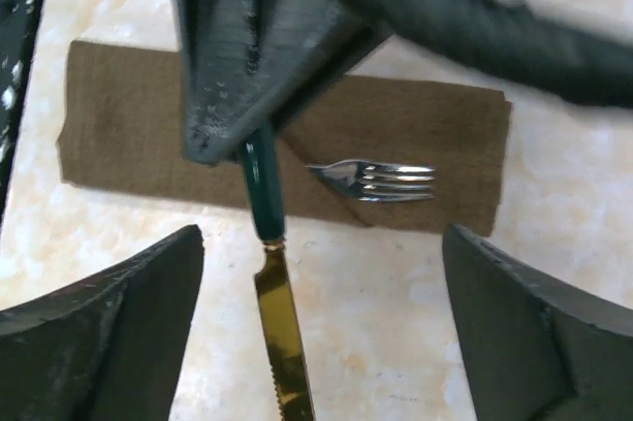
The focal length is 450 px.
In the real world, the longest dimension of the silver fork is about 7cm.
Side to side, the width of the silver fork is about 2cm.
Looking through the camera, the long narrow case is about 25cm away.
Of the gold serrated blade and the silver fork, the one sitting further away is the silver fork.
